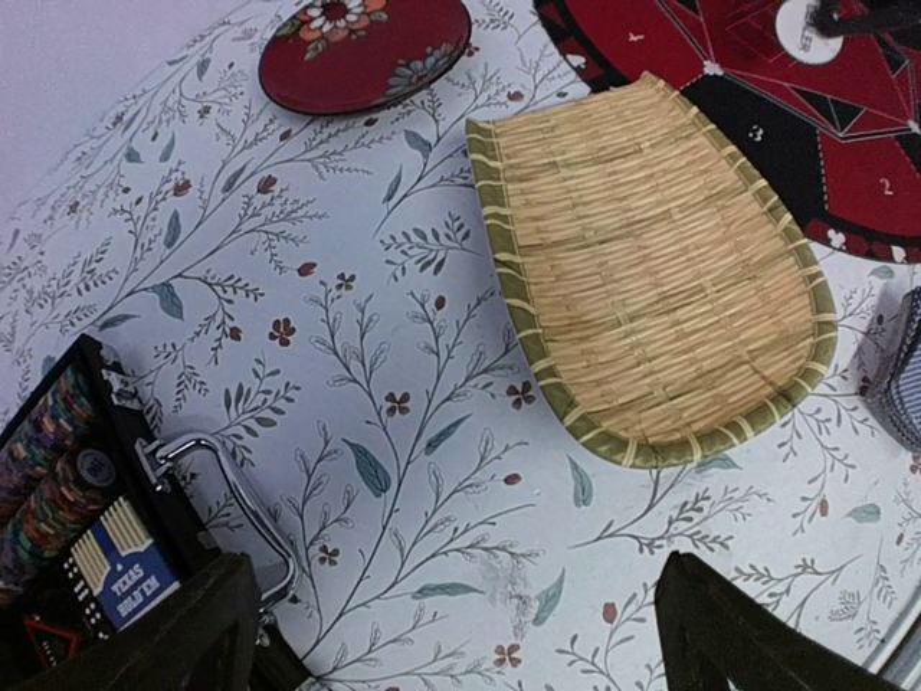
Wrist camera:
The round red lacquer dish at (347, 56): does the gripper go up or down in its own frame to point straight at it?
up
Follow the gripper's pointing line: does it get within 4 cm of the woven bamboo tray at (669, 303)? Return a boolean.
false
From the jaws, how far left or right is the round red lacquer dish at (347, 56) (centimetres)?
left 8.1 cm
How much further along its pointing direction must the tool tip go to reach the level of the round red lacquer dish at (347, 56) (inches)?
12.1 in
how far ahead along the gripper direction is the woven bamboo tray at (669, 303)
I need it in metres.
0.162 m
